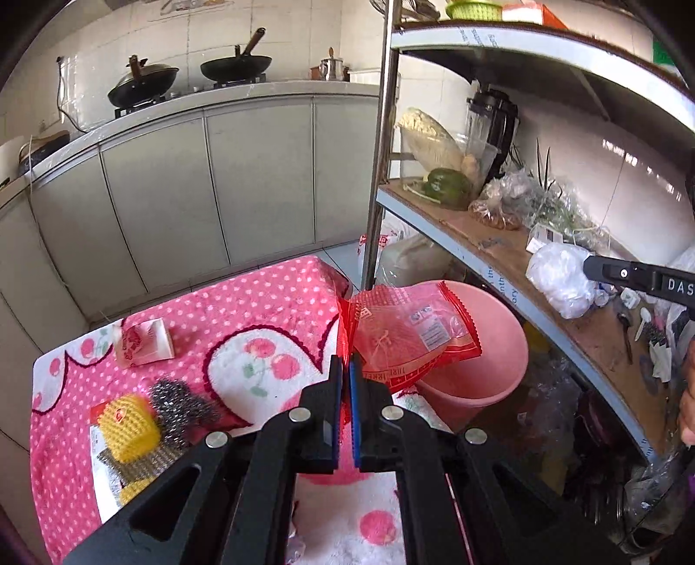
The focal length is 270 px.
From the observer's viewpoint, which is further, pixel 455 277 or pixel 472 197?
pixel 455 277

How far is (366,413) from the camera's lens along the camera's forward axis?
0.08 m

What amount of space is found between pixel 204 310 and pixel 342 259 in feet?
3.20

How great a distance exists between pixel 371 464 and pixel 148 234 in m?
1.07

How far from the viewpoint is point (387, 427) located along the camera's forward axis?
7.5 centimetres

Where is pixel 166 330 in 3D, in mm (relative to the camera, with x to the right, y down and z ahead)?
(-208, 40, 259)

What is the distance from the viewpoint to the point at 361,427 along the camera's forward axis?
0.250ft

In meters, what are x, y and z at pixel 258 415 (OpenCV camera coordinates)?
(-0.084, 0.115, 0.229)

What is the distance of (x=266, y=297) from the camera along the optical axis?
0.34 m

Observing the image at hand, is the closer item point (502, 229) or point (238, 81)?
point (502, 229)

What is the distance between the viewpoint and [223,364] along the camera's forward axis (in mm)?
266

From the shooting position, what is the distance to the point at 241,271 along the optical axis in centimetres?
111.9

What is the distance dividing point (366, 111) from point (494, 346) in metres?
0.99

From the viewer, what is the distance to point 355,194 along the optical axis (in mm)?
1156

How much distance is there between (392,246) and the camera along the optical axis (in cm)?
67.7

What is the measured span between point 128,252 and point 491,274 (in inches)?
45.34

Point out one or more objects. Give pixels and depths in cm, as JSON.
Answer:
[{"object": "steel wool scourer", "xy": [183, 409], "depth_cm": 18.0}, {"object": "red snack wrapper", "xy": [408, 335], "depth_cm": 15.2}, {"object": "wooden shelf", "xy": [511, 257], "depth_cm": 38.6}, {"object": "pink bucket", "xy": [499, 365], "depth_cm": 39.4}, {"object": "metal shelf rack", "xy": [382, 143], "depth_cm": 54.6}, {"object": "pink dotted tablecloth", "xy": [243, 304], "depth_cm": 32.6}]
